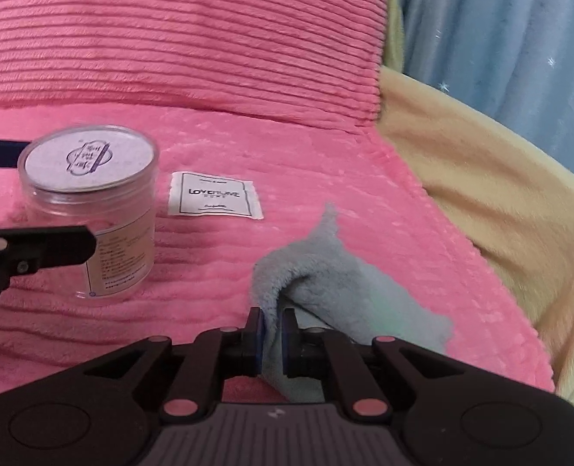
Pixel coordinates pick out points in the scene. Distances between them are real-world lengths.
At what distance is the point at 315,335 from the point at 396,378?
1.33 inches

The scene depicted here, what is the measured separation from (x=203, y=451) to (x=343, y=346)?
0.053 metres

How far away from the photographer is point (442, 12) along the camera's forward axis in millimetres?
516

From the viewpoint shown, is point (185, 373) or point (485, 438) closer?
point (485, 438)

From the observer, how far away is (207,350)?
8.2cm

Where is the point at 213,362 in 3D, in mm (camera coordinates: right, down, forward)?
(-19, 32, 75)

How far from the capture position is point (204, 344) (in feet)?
0.284

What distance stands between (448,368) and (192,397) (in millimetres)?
61

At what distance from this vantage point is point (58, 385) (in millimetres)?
54

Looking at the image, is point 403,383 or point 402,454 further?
point 403,383

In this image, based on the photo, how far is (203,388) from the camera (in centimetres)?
6.2

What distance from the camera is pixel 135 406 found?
52 mm

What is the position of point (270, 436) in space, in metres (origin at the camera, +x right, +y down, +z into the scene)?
(-0.003, 0.036, 0.048)

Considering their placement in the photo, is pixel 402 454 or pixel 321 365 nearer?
pixel 402 454

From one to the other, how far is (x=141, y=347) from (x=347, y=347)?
59mm

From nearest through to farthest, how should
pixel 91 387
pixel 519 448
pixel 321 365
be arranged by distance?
pixel 519 448 < pixel 91 387 < pixel 321 365

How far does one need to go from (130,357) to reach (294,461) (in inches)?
2.18

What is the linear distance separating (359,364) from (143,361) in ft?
0.181

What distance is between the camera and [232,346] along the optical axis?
0.094 metres

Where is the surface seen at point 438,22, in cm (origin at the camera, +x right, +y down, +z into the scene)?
(32.4, -46.1, 53.4)

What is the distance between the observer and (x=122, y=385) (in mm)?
59

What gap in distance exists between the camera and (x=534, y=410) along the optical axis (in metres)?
0.044

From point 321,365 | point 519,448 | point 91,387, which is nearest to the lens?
point 519,448
